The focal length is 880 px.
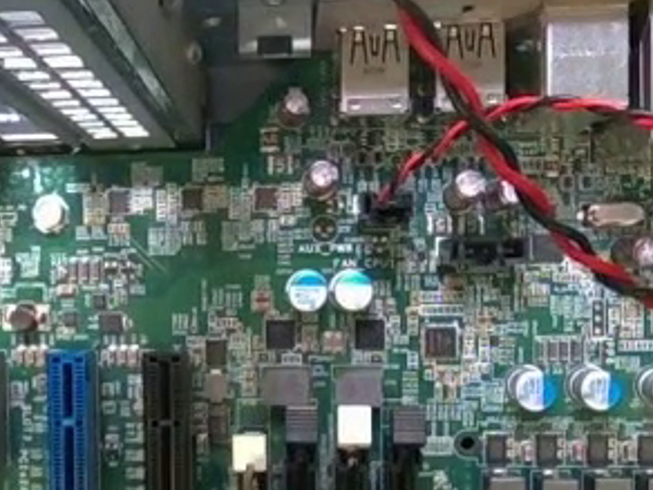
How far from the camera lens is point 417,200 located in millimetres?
192

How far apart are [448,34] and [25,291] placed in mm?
102

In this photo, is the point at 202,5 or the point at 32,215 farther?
the point at 32,215

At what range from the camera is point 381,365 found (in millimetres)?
190

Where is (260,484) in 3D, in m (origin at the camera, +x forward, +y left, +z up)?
(0.184, 0.014, -0.051)

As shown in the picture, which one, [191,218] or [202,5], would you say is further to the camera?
[191,218]

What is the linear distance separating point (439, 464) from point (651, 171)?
0.075 m

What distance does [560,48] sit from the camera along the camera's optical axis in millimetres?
165

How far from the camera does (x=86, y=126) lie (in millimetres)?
163

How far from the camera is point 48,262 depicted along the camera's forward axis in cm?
18.8

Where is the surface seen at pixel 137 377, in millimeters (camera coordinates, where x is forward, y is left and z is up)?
(188, 41, -29)

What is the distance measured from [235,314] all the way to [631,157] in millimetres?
86

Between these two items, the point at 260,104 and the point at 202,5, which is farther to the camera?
the point at 260,104

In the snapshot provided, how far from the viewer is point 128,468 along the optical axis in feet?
0.610

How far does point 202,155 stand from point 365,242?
40 millimetres

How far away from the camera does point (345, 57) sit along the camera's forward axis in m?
0.176

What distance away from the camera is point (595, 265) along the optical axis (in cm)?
8.9

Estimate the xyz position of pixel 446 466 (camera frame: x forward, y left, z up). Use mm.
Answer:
(189, -25, -47)

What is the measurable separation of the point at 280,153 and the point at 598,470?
0.094 m

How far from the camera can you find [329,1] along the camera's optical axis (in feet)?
0.522

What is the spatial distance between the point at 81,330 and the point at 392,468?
7.3 cm
